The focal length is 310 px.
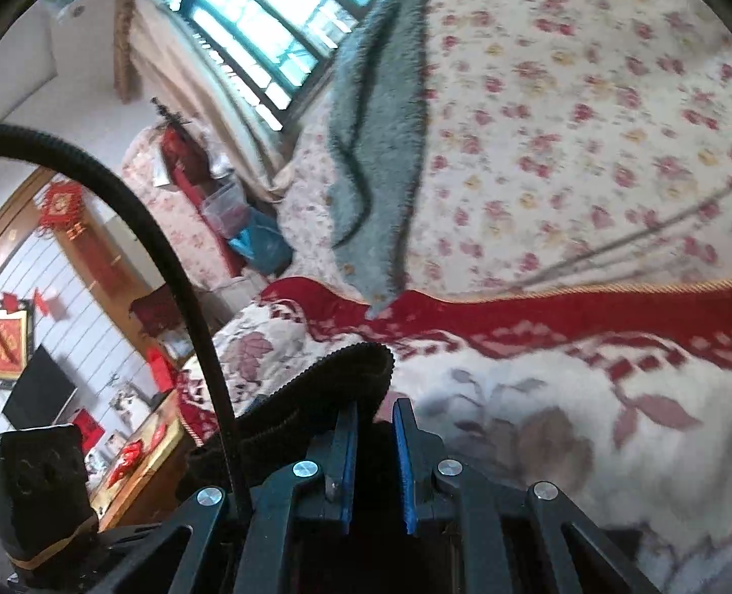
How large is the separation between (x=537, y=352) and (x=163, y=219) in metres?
1.92

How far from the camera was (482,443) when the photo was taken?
0.702 feet

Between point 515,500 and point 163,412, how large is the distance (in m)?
1.49

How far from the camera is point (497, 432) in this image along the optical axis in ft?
0.70

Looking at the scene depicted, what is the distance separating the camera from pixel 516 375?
261mm

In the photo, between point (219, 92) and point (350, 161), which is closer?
point (350, 161)

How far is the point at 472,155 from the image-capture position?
0.42 meters

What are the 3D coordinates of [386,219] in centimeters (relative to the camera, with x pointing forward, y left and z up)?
(56.7, -3.7, 14.4)

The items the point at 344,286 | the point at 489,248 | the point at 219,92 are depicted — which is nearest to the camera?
the point at 489,248

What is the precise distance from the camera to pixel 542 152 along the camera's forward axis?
1.100ft

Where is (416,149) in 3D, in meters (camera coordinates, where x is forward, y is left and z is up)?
(0.497, -0.086, 0.258)

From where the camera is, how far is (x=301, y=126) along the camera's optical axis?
3.760 ft

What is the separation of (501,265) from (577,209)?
5.61 inches

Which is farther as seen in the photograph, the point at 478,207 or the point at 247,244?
the point at 247,244

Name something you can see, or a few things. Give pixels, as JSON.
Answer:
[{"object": "window", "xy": [273, 36]}, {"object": "pants", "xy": [314, 390]}]

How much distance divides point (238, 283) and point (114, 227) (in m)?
1.19

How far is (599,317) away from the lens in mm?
265

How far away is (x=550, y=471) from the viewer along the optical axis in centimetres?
15.8
